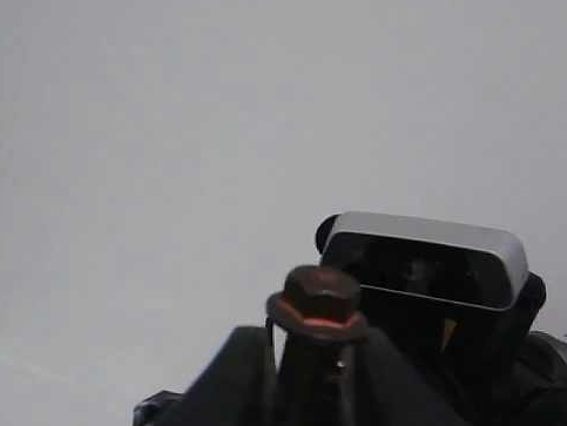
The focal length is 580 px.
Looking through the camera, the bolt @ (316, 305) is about 4 in away.
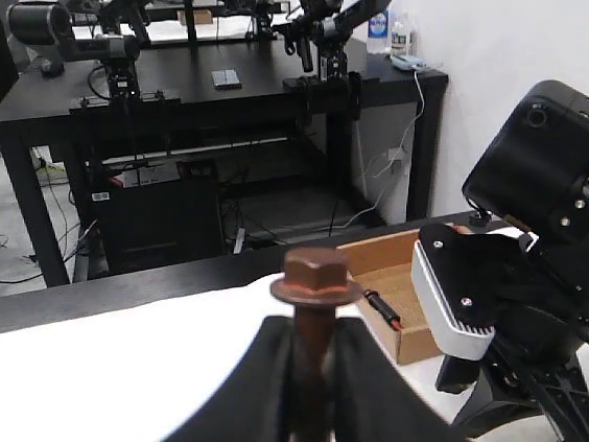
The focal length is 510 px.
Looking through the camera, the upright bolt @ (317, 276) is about 4 in away.
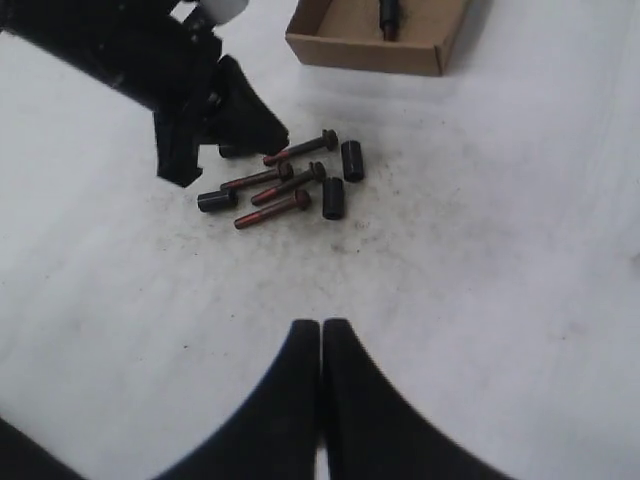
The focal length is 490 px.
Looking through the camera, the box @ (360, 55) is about 18 in away.
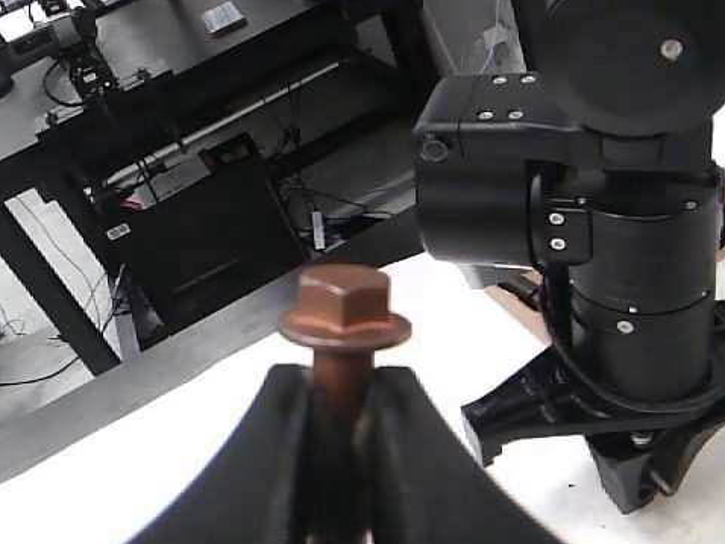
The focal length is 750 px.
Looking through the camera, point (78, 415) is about 24 in away.
